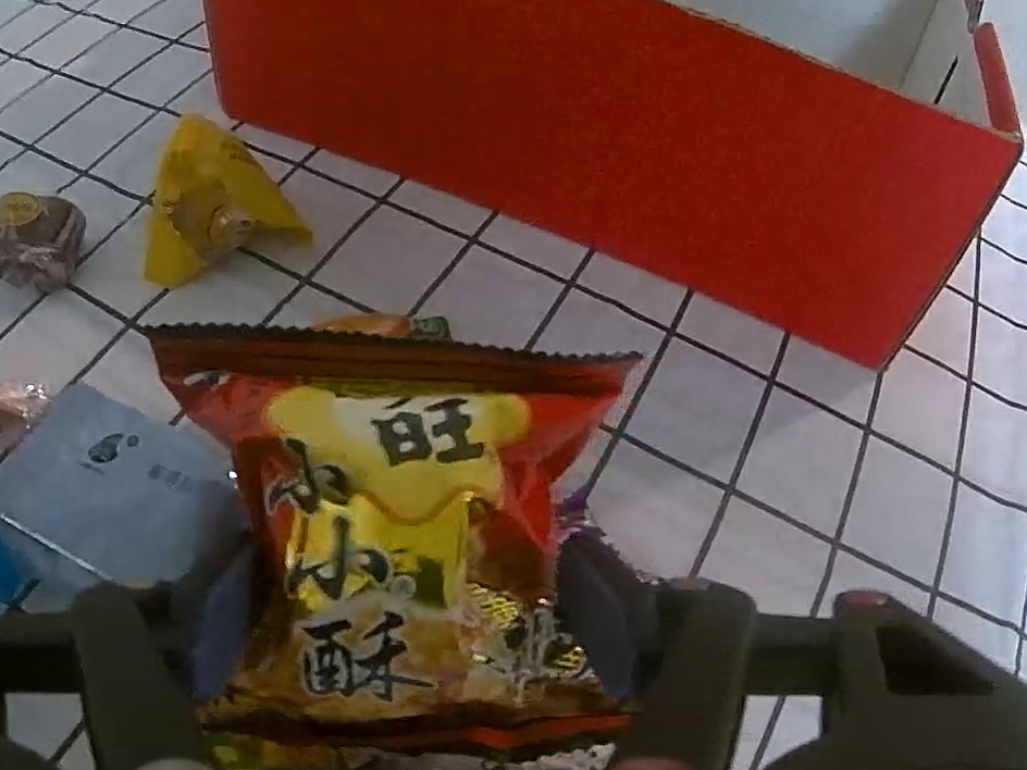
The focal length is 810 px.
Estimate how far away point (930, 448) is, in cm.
24.0
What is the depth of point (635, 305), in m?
0.273
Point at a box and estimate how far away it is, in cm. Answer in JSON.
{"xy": [672, 42], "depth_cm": 20.3}
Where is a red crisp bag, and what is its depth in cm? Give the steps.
Position in the image: (394, 470)
Edges: (375, 745), (391, 338)
Size in pixels = sqrt((391 - 375)^2 + (745 - 338)^2) = 407 px
Actual size: about 7.2 cm
Depth = focal length * actual size / size in pixels = 810 * 7.2 / 407 = 14.3 cm
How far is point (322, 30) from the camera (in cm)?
26.7
